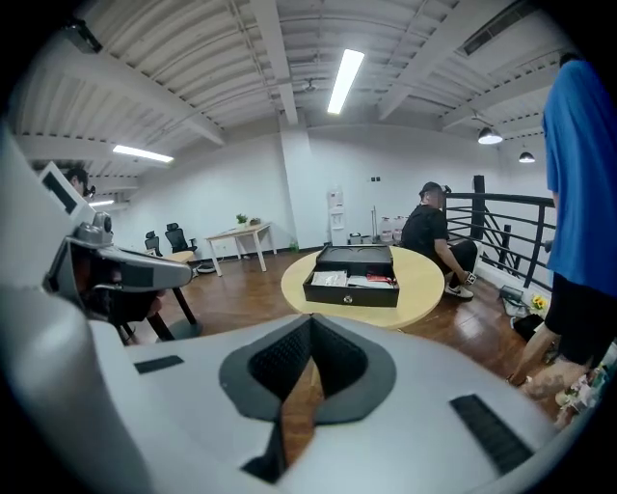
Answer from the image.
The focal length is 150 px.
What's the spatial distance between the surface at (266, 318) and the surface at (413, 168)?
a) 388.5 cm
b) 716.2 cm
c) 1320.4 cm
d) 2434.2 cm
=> a)
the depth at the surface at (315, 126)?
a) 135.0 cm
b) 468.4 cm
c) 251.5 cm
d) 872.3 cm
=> c)
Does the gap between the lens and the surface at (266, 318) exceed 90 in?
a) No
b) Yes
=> a)
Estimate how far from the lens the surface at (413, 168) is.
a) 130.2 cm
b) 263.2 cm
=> b)
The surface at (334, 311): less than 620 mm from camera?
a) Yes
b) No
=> a)
